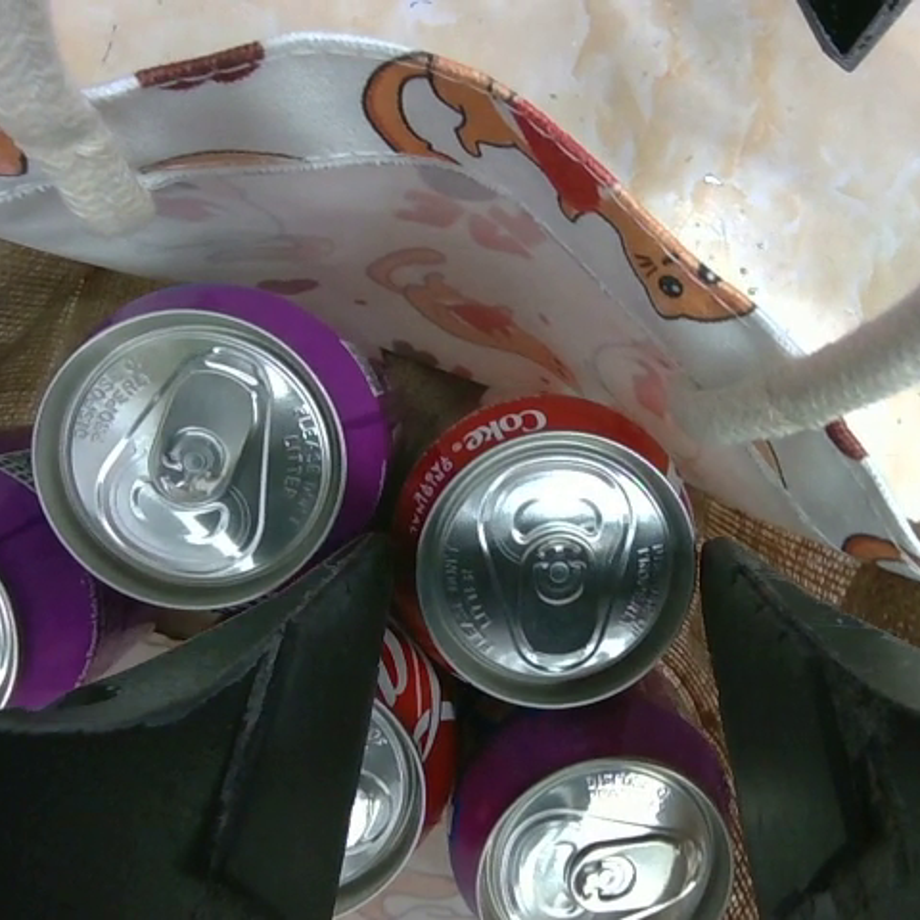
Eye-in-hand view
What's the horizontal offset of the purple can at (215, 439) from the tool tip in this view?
From here, 60 mm left.

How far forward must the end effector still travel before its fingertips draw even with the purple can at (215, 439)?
Around 7 mm to go.

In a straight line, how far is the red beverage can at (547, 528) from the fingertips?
Around 10 mm, I'd say.

